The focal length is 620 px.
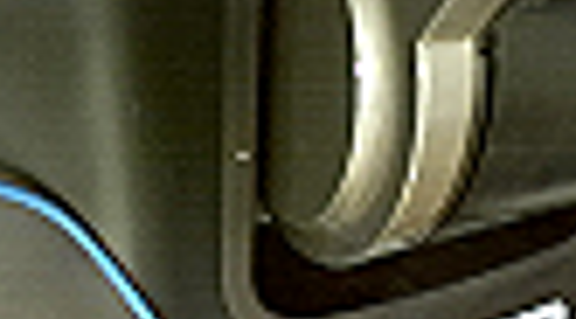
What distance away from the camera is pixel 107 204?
0.685 ft

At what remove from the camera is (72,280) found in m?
0.211

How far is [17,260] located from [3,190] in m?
0.025

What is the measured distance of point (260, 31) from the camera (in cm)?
17.6

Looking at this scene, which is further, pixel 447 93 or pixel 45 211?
pixel 45 211

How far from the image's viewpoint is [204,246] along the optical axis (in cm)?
21.2

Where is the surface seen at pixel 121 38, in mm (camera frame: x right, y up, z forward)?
(-50, 37, 194)

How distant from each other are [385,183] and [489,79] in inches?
1.42

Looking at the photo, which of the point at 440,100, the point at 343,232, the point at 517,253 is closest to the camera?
the point at 440,100

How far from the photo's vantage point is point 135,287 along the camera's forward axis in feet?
0.711

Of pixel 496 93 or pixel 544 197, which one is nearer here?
pixel 496 93

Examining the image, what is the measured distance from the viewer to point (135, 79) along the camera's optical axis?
0.198 m

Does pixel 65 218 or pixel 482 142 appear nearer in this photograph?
pixel 482 142

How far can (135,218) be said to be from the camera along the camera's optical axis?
0.211 m

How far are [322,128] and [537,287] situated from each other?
0.217m

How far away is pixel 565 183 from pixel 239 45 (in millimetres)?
105

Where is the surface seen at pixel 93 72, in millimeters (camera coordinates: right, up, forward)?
(-59, 26, 196)

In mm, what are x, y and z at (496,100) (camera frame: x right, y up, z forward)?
(51, 14, 147)

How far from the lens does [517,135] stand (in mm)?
155

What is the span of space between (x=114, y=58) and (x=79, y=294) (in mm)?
80

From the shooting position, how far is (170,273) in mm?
219

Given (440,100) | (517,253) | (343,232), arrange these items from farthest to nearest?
(517,253), (343,232), (440,100)

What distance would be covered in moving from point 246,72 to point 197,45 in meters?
0.017
